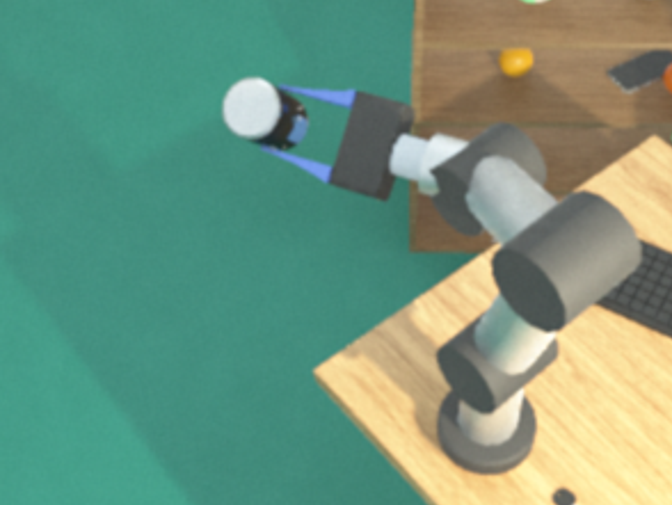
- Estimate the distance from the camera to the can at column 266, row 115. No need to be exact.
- about 1.3 metres
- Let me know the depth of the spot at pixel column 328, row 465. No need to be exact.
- about 2.2 metres
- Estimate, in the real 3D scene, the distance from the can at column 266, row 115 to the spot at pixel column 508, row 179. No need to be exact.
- about 0.3 metres
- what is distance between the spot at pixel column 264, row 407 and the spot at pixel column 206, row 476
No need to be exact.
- about 0.2 metres
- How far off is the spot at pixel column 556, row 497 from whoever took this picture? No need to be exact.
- about 1.3 metres
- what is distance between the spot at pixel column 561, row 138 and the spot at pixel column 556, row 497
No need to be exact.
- about 1.2 metres
